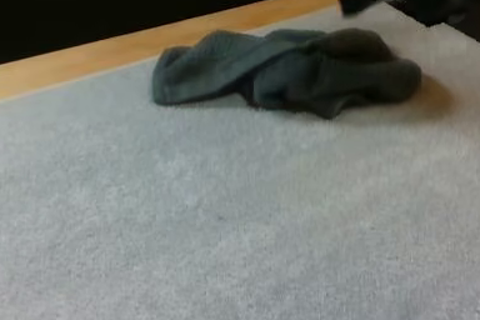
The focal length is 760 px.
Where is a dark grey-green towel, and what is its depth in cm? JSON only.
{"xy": [369, 78], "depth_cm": 64.6}
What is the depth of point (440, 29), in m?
0.76
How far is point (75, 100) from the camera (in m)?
0.59
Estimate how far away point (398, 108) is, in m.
0.64
